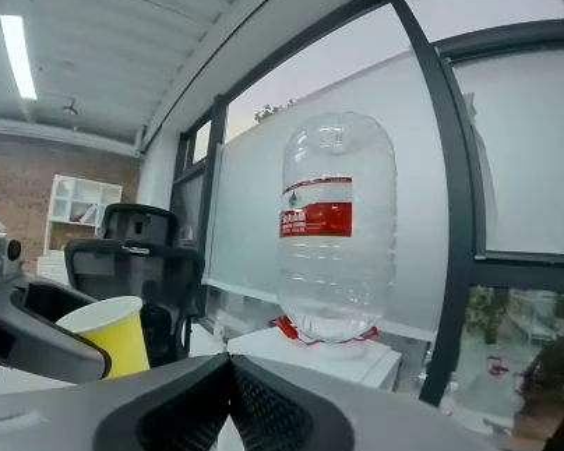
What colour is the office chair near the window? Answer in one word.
Black
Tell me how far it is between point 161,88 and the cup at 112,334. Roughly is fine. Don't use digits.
two hundred eighty-eight centimetres
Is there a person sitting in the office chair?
No, it's empty.
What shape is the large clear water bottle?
It is roughly cylindrical with rounded ends.
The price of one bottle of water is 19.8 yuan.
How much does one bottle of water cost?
One bottle of water costs 19.8 yuan.
